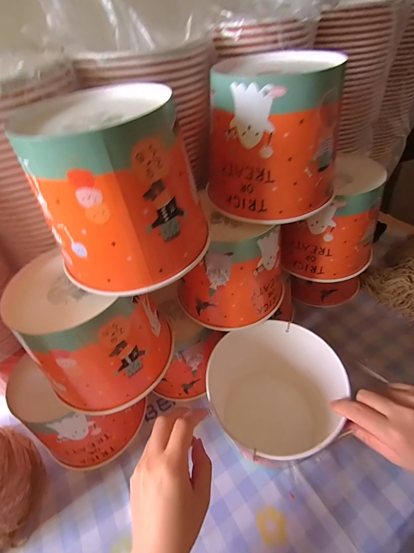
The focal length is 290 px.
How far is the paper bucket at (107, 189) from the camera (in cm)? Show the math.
Endpoints: (84, 89), (139, 294)
True size: about 19.0 cm
Size in pixels = sqrt((139 - 84)^2 + (294 - 89)^2) = 212 px
Depth = focal length * true size / size in pixels = 290 * 19.0 / 212 = 26.0 cm
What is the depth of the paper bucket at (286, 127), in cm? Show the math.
Endpoints: (279, 50), (279, 224)
True size: about 18.7 cm
Size in pixels = 224 - 50 = 174 px
Depth = focal length * true size / size in pixels = 290 * 18.7 / 174 = 31.2 cm
